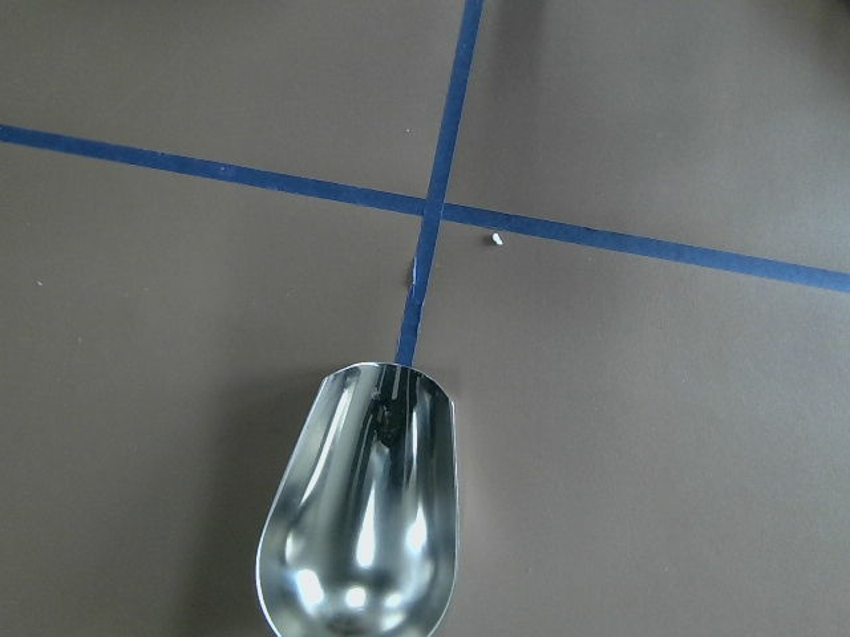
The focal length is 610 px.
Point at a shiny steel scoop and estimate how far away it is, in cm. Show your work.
Location: (359, 543)
Edge pixels: (274, 499), (456, 499)
Size in pixels = 456 - 274 = 182 px
Actual size ≈ 9.3 cm
Depth = focal length × actual size / size in pixels = 610 × 9.3 / 182 = 31.2 cm
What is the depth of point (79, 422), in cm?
34.9
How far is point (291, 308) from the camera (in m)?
0.35
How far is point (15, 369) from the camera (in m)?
0.35
